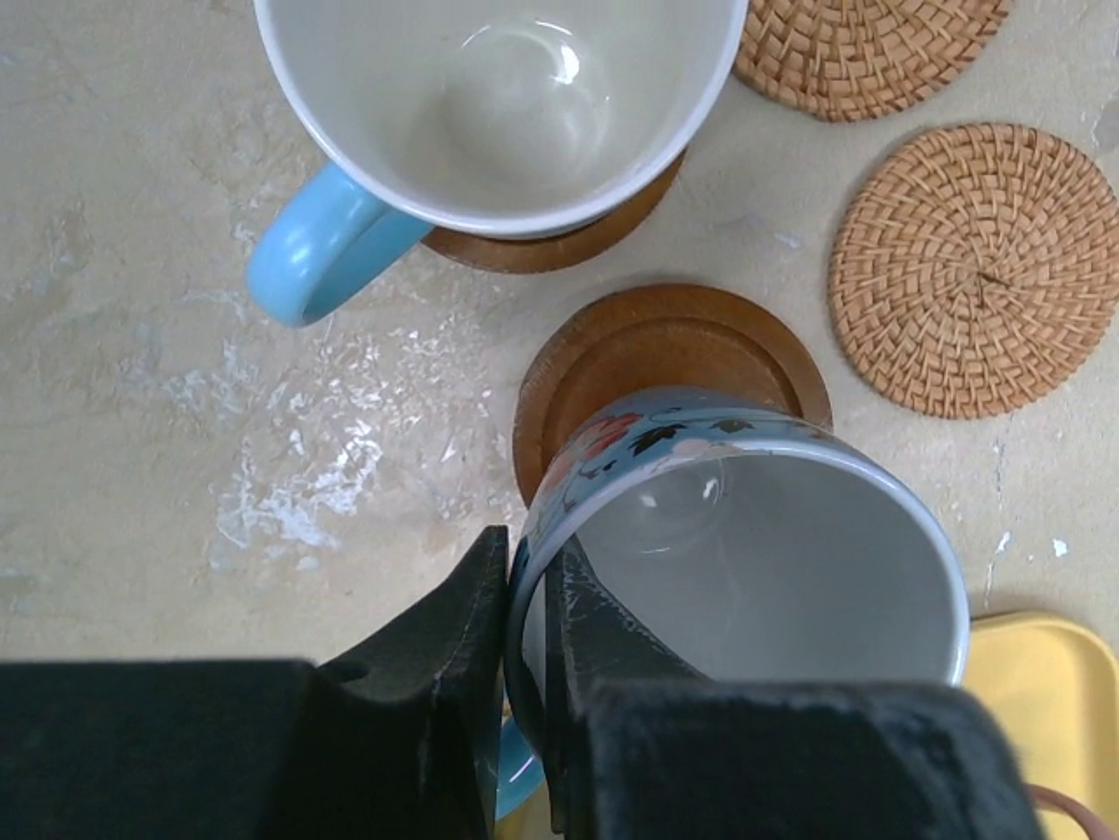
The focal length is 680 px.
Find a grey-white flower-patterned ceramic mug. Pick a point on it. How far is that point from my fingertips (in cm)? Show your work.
Where the fingertips would meet: at (530, 540), depth ≈ 14.8 cm
Grey-white flower-patterned ceramic mug: at (756, 541), depth ≈ 19.0 cm
Ahead = object depth − fingertip depth = 19.0 − 14.8 = 4.2 cm
Right of the fingertips ≈ 6.1 cm
Down from the fingertips ≈ 0.7 cm
Total distance = √(ahead² + right² + down²) = √(4.2² + 6.1² + 0.7²) = 7.4 cm
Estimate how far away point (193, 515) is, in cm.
24.7
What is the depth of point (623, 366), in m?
0.227
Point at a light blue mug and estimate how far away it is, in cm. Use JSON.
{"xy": [483, 118], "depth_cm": 21.8}
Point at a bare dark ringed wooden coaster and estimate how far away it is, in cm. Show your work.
Location: (677, 333)
Edge pixels: (516, 412), (799, 341)
Apparent span = √((799 − 516)² + (412 − 341)²) = 292 px
Real span ≈ 9.8 cm
Distance from the camera = focal length × real span / apparent span = 680 × 9.8 / 292 = 22.8 cm
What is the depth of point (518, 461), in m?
0.234
